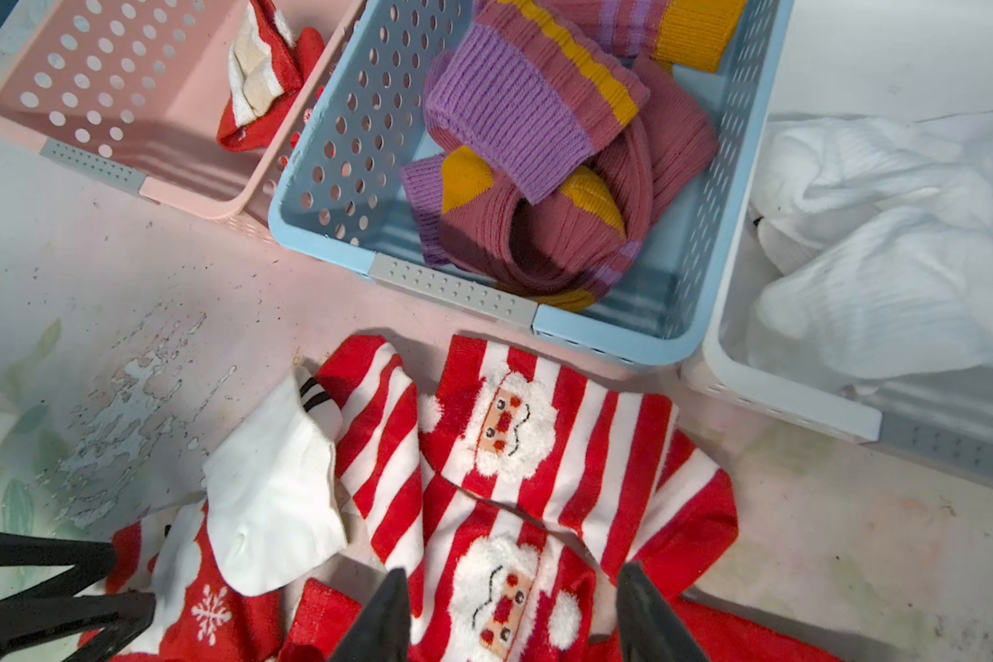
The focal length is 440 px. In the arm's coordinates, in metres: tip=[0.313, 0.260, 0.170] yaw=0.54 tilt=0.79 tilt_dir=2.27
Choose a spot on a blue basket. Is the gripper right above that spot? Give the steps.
Blue basket: at (341, 215)
Where the gripper would land: (549, 525)
Error right in the image ≈ -0.116 m
Error up in the image ≈ 0.160 m
Image right, in the arm's axes = (cos(yaw), sin(yaw)) = (cos(0.54), sin(0.54)) = (0.858, 0.514)
Image up, in the arm's axes = (-sin(yaw), cos(yaw)) = (-0.514, 0.858)
Move = error right · image right + error up · image up = -0.116 · (0.858, 0.514) + 0.160 · (-0.514, 0.858) = (-0.182, 0.078) m
New position = tip + move = (0.313, 0.260) + (-0.182, 0.078) = (0.131, 0.338) m
Distance to move = √((-0.182)² + 0.078²) = 0.198 m
Lined up (within 0.02 m)? 0.198 ≥ 0.02, so no
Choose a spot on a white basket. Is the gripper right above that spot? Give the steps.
White basket: at (961, 19)
Where the gripper would land: (549, 525)
Error right in the image ≈ 0.268 m
Error up in the image ≈ 0.284 m
Image right, in the arm's axes = (cos(yaw), sin(yaw)) = (cos(0.54), sin(0.54)) = (0.858, 0.514)
Image up, in the arm's axes = (-sin(yaw), cos(yaw)) = (-0.514, 0.858)
Move = error right · image right + error up · image up = 0.268 · (0.858, 0.514) + 0.284 · (-0.514, 0.858) = (0.084, 0.381) m
New position = tip + move = (0.313, 0.260) + (0.084, 0.381) = (0.397, 0.641) m
Distance to move = √(0.084² + 0.381²) = 0.390 m
Lined up (within 0.02 m)? 0.390 ≥ 0.02, so no
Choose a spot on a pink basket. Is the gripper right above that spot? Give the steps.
Pink basket: at (114, 84)
Where the gripper would land: (549, 525)
Error right in the image ≈ -0.303 m
Error up in the image ≈ 0.274 m
Image right, in the arm's axes = (cos(yaw), sin(yaw)) = (cos(0.54), sin(0.54)) = (0.858, 0.514)
Image up, in the arm's axes = (-sin(yaw), cos(yaw)) = (-0.514, 0.858)
Move = error right · image right + error up · image up = -0.303 · (0.858, 0.514) + 0.274 · (-0.514, 0.858) = (-0.401, 0.079) m
New position = tip + move = (0.313, 0.260) + (-0.401, 0.079) = (-0.088, 0.339) m
Distance to move = √((-0.401)² + 0.079²) = 0.409 m
Lined up (within 0.02 m)? 0.409 ≥ 0.02, so no
